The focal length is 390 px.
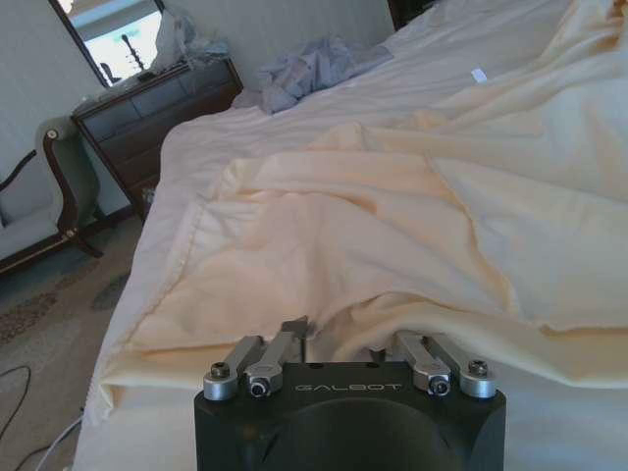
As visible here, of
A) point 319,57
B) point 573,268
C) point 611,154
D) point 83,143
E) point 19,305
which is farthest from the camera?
point 83,143

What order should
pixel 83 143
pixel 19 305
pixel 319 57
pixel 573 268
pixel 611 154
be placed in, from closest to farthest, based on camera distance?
pixel 573 268
pixel 611 154
pixel 319 57
pixel 19 305
pixel 83 143

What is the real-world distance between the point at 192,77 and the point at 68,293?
65.02 inches

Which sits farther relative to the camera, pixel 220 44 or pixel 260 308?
pixel 220 44

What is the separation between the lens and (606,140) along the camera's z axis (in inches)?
10.53

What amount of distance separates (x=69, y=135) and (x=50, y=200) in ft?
2.374

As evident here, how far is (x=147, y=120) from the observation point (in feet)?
8.925

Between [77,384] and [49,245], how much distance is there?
4.900 ft

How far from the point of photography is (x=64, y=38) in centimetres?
278.6

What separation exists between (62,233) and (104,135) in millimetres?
720

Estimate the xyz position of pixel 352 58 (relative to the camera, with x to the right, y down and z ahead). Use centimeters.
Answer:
(10.1, -49.9, 105.7)

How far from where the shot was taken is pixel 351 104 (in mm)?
696

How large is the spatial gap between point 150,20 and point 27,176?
1.500m

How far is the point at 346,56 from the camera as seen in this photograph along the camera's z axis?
1064mm

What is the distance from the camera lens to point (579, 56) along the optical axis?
0.410 meters

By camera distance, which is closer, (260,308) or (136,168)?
(260,308)

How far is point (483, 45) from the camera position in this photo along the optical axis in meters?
0.727

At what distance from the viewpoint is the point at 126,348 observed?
27.0cm

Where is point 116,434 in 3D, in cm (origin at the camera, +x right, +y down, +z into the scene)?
(-11.6, 11.3, 22.4)

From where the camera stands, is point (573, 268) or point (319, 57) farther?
point (319, 57)

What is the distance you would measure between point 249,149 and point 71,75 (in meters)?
2.965

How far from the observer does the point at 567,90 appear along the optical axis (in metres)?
0.304

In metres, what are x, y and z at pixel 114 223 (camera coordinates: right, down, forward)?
(-1.721, -0.147, 3.288)
